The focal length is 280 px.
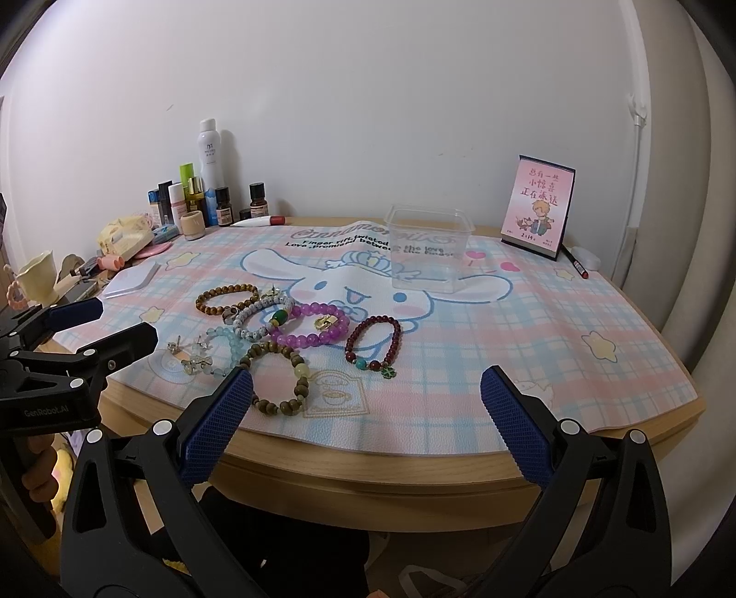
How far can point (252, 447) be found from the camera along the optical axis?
146mm

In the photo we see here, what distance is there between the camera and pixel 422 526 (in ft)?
0.488

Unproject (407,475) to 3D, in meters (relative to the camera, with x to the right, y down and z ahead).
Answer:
(0.024, 0.103, 0.135)

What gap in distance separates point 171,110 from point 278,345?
683 millimetres

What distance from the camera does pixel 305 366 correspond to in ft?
0.667

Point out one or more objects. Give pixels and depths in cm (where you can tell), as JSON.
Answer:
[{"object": "pen", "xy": [577, 263], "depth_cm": 35.9}, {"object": "pink desk calendar", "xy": [537, 207], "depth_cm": 37.9}, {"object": "clear plastic box", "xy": [427, 248]}]

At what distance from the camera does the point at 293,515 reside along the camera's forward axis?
6.27 inches

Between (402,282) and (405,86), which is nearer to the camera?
(402,282)

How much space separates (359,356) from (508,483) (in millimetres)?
146

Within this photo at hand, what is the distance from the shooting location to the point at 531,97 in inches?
15.16

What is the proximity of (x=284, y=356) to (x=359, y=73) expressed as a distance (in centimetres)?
51.3

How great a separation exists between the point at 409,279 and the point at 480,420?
180 millimetres

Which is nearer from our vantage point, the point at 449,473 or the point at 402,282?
the point at 449,473

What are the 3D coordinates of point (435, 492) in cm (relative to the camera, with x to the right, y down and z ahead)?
(4.0, 11.5, 13.0)

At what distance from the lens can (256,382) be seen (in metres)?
0.192

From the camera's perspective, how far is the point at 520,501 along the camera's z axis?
130 millimetres

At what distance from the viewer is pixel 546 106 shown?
1.263ft

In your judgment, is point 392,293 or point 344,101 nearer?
point 392,293
